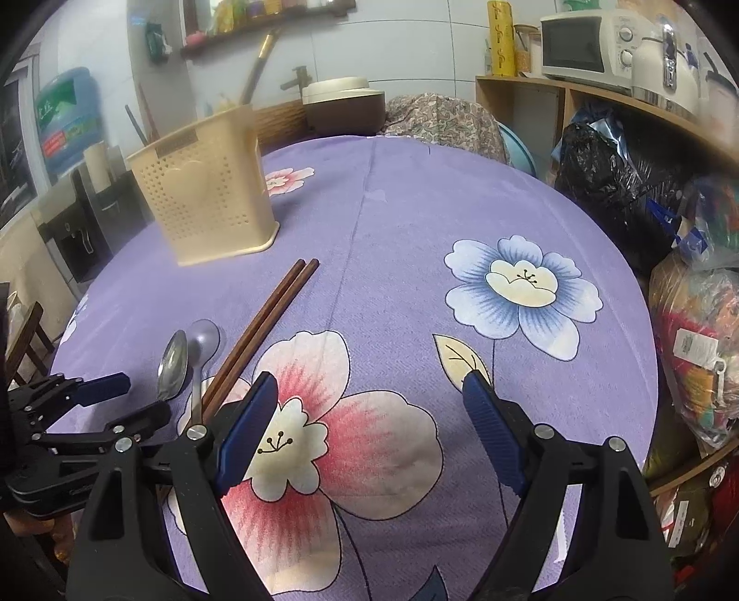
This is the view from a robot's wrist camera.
Query: Checking: how far is the holder at (202, 192) from my camera right now in cm?
Result: 23.2
Query: please estimate depth for point (196, 441)
Measure in cm.
Result: 6.5
Query: How far away does point (367, 297) sit from the point where this was shot in cm?
Result: 21.7
Query: Distance of point (524, 79) from the lens in cm?
Result: 60.1
Query: Less than 60 centimeters from the camera: is that where point (245, 172) is?
Result: Yes.
Query: distance from camera to point (301, 424) in cm?
Result: 14.7
Query: Point (390, 206) or point (353, 469): which one is nearer the camera?
Result: point (353, 469)
Query: Can you measure point (524, 79) to point (196, 441) in cm?
Result: 106.2
